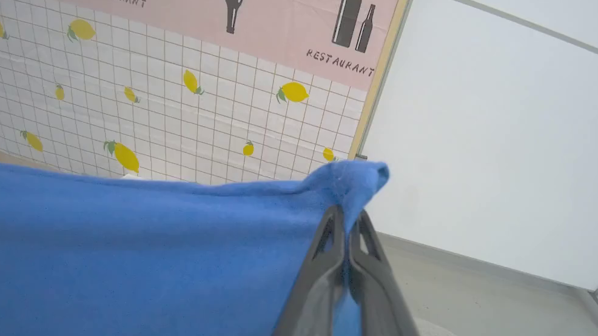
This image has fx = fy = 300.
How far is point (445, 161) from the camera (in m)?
1.036
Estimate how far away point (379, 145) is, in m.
1.031
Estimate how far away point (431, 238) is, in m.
1.194
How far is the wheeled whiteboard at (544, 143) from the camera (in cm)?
106.8
